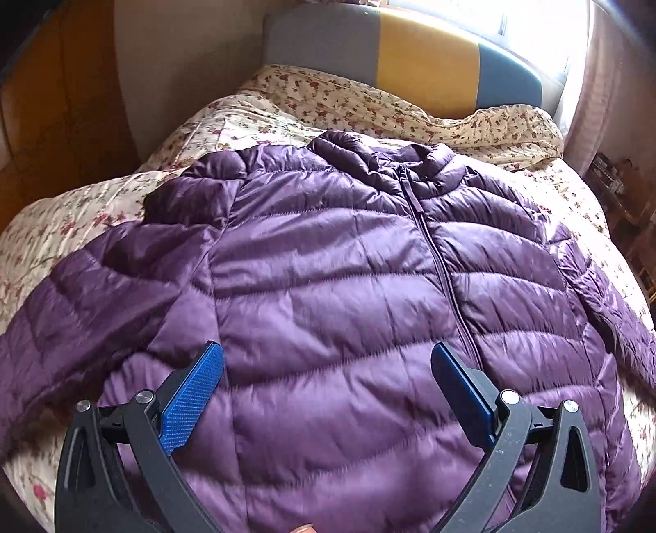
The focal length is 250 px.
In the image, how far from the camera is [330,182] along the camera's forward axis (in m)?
0.204

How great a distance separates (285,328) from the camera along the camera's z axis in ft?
0.425

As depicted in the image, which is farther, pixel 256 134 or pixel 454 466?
pixel 256 134

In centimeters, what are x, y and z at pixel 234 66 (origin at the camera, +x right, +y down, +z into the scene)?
(-42.3, -94.5, 79.7)

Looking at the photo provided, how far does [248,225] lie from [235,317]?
69mm

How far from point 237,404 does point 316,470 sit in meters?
0.046

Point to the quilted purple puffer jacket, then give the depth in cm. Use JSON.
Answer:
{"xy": [328, 295], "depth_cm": 14.8}

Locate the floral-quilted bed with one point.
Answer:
(53,230)

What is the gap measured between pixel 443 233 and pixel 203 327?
7.77 inches

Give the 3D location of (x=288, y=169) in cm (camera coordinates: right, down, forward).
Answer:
(-3.6, -9.4, 21.0)

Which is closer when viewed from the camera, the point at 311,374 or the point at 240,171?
the point at 311,374

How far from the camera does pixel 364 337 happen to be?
135 millimetres

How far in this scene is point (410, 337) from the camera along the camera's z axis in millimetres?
139

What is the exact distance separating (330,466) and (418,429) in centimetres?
4.7

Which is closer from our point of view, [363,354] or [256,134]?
[363,354]

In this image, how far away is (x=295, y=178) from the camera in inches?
7.82

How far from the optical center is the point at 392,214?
208mm

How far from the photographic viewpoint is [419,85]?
0.620 meters

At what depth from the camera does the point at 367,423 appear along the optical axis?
103mm
